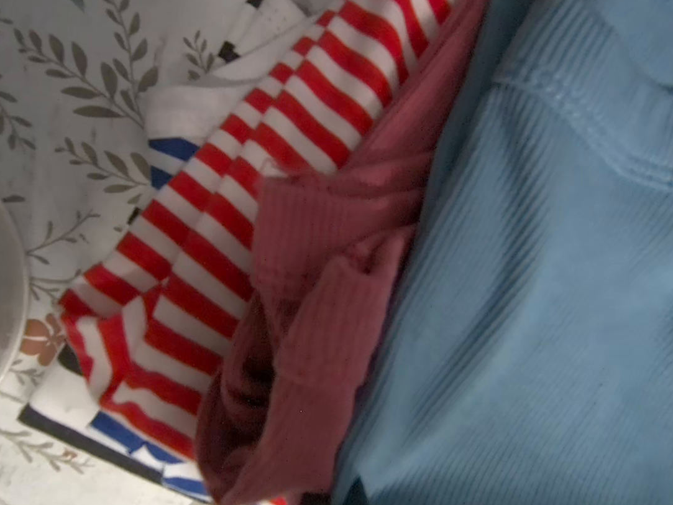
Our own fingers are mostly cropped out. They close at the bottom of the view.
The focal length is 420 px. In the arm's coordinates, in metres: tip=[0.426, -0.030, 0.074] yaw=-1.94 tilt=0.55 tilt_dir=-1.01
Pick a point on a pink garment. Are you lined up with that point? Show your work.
Pink garment: pixel (374, 202)
Spot straight below the gripper: (277, 408)
Error right in the image ~ 0.008 m
Error up in the image ~ 0.062 m
Image right, in the arm's axes = (cos(yaw), sin(yaw)) = (cos(-1.94), sin(-1.94)) = (-0.361, -0.933)
Image up, in the arm's axes = (-sin(yaw), cos(yaw)) = (0.933, -0.361)
Move = error right * image right + error up * image up = 0.008 * (-0.361, -0.933) + 0.062 * (0.933, -0.361) = (0.055, -0.030) m
New position = tip + move = (0.426, -0.030) + (0.055, -0.030) = (0.481, -0.060) m
Distance to move = sqrt(0.055**2 + (-0.030)**2) = 0.063 m
Lined up (within 0.02 m)? 0.063 >= 0.02, so no
